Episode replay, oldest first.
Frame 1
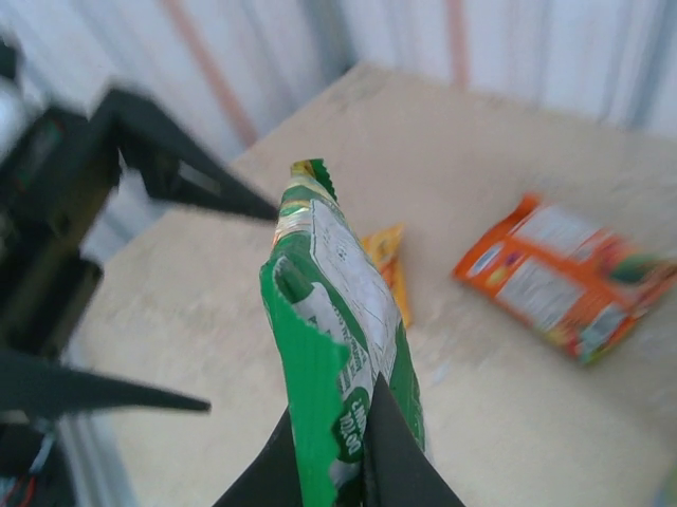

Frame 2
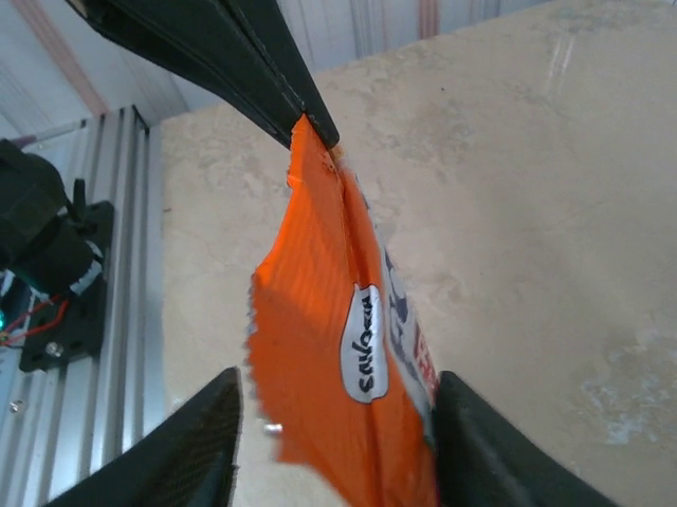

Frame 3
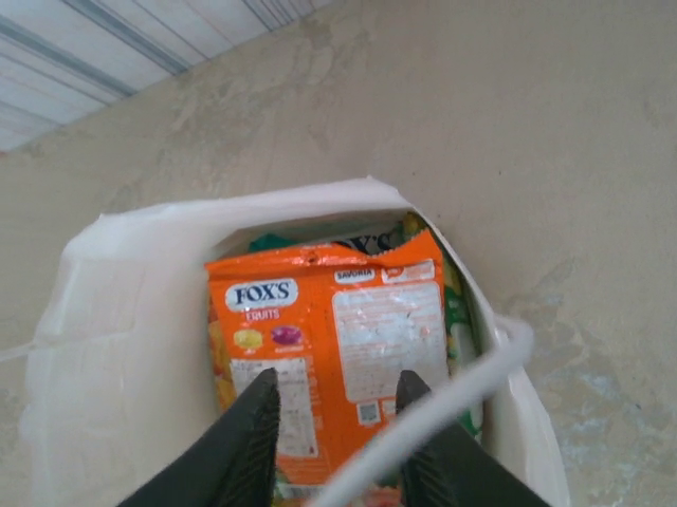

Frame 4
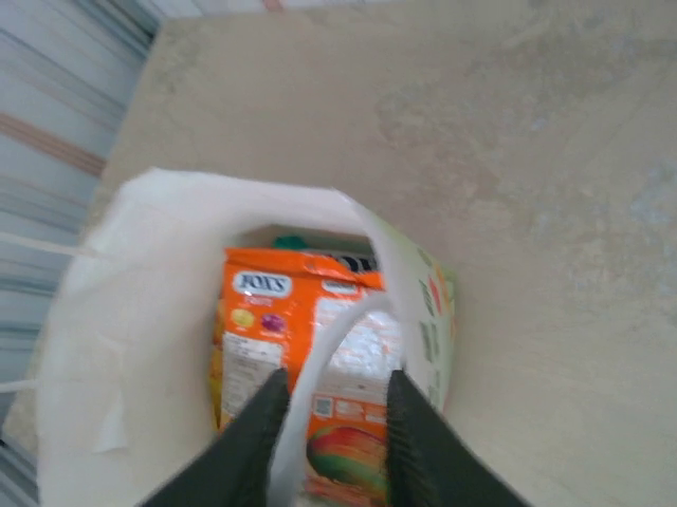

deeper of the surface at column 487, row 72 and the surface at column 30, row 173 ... the surface at column 30, row 173
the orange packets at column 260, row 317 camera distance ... 27.9 centimetres
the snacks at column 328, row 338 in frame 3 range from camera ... 22.8 centimetres
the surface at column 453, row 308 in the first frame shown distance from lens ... 44.1 centimetres
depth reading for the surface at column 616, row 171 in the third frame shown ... 33.1 centimetres
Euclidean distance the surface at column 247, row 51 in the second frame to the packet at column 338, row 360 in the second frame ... 6.7 centimetres
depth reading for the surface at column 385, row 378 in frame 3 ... 22.7 centimetres
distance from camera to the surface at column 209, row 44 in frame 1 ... 70.5 centimetres
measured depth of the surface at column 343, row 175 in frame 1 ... 63.6 centimetres
